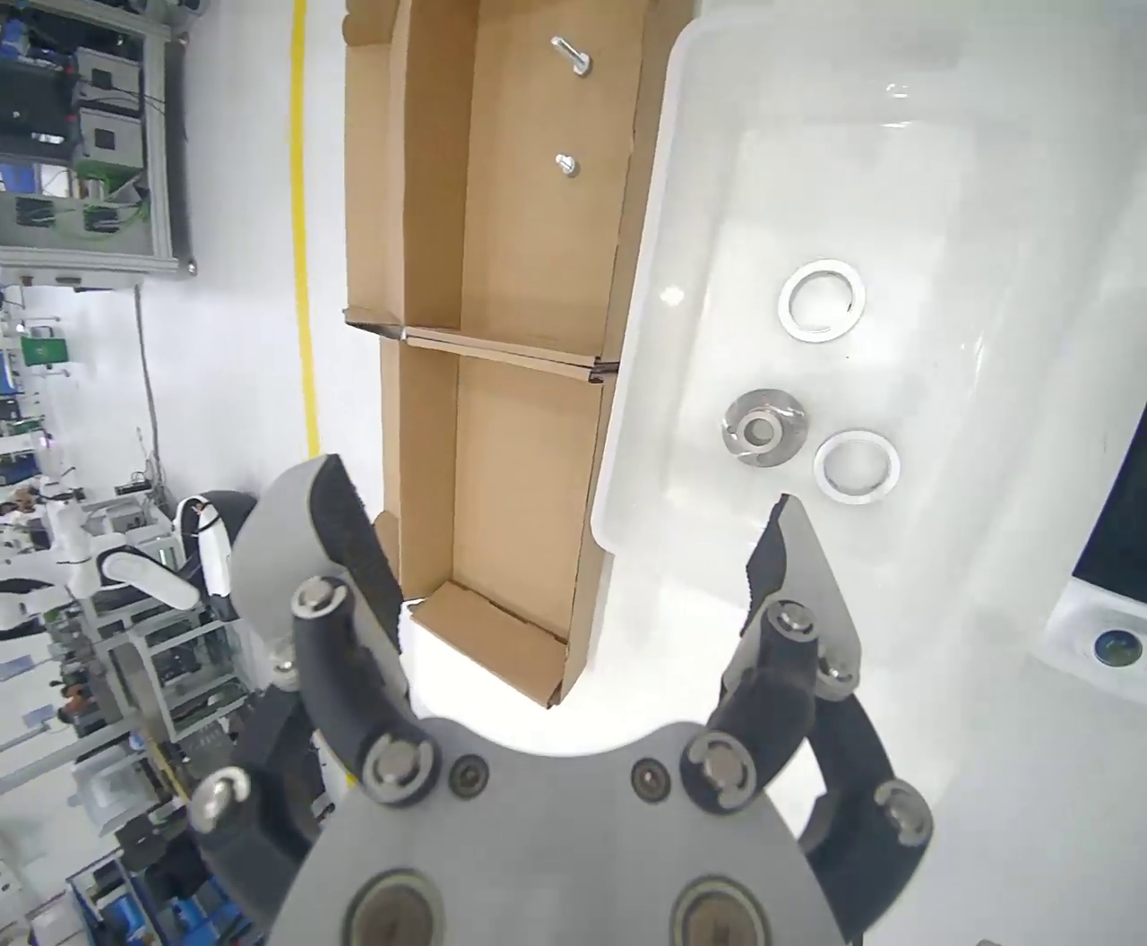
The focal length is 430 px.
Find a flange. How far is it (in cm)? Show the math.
Position in the image: (762, 431)
Edges: (765, 389), (765, 467)
Apparent span = 467 - 389 = 78 px
True span ~ 5.4 cm
Distance from the camera = focal length * true span / apparent span = 430 * 5.4 / 78 = 29.8 cm
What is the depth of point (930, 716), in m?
0.286
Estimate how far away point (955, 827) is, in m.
0.289
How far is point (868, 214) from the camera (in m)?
0.247
